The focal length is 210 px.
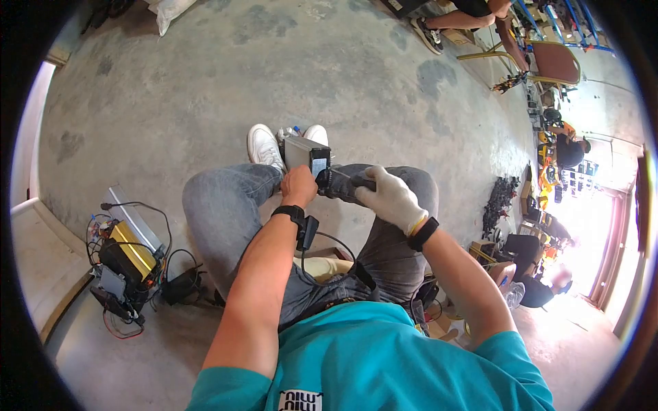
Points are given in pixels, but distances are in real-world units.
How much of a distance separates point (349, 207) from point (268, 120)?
1.589 feet

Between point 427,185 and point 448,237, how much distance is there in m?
0.167

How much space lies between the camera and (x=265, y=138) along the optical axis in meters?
0.647

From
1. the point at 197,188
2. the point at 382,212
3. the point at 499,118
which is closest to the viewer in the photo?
the point at 197,188

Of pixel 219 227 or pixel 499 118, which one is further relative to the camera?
pixel 499 118

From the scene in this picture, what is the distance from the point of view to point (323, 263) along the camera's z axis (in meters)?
0.528

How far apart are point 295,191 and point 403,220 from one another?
0.693 feet

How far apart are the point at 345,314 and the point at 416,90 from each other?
94.8 centimetres

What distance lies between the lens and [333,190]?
2.073ft

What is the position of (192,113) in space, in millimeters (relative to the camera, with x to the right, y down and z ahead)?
(-483, -323, 579)

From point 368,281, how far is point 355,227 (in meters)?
0.492

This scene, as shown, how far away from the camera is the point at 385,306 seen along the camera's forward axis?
0.325 meters

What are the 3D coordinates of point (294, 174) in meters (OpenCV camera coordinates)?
(-0.073, -0.066, 0.446)

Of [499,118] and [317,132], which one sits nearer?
[317,132]

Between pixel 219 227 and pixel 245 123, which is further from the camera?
pixel 245 123

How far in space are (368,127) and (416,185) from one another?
1.588 ft

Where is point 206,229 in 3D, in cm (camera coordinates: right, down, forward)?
(-18.3, 3.6, 27.5)

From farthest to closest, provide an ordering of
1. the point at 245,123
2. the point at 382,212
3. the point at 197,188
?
the point at 245,123
the point at 382,212
the point at 197,188

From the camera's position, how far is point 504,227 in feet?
4.031

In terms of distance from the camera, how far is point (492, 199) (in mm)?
1120

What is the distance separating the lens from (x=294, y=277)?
388 millimetres

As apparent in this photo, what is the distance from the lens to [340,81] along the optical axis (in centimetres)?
71.9

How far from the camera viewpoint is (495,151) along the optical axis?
1.065 m
